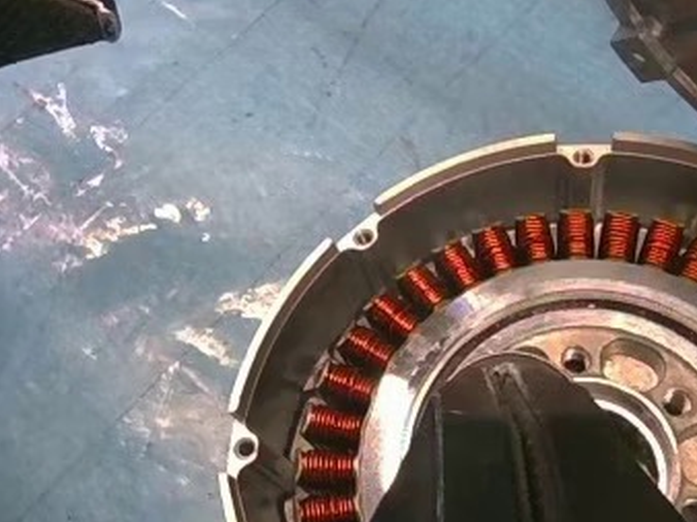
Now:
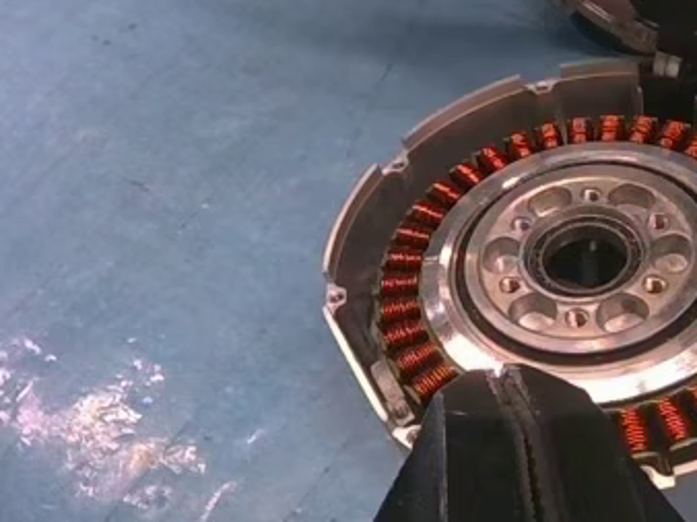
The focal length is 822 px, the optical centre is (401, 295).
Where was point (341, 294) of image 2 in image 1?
[254, 439]
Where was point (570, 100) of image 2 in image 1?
[616, 178]
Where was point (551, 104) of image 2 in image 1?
[590, 178]
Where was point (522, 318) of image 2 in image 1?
out of view
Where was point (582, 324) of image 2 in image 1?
out of view
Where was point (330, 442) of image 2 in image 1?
out of view
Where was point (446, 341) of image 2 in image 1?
out of view
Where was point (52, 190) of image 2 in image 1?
out of view
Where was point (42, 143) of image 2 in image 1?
out of view
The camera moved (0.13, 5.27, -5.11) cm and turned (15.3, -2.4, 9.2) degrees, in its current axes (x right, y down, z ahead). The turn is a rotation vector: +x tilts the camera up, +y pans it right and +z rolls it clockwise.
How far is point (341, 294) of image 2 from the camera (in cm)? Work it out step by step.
Same point in image 1: (254, 439)
Lens distortion: small
With the camera's turn undone = (254, 439) rotated by (-15.3, 2.4, -9.2) degrees = (323, 701)
Parallax in y = 701 - 294 = 407 px
Pixels from centre = 701 - 295 = 406 px
Depth = (focal length * move down - pixels from centre * move ahead) / parallax = (822 * 5.27 - 406 * (-5.11)) / 407 = (4331.94 - (-2074.66)) / 407 = 6406.6 / 407 = 15.7 cm
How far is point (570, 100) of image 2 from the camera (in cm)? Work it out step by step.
Same point in image 1: (616, 178)
Lens distortion: small
With the camera's turn undone = (616, 178) rotated by (-15.3, 2.4, -9.2) degrees = (647, 362)
Parallax in y = 362 - 100 = 262 px
Pixels from centre = 362 - 295 = 67 px
Depth = (focal length * move down - pixels from centre * move ahead) / parallax = (822 * 5.27 - 67 * (-5.11)) / 262 = (4331.94 - (-342.37)) / 262 = 4674.31 / 262 = 17.8 cm
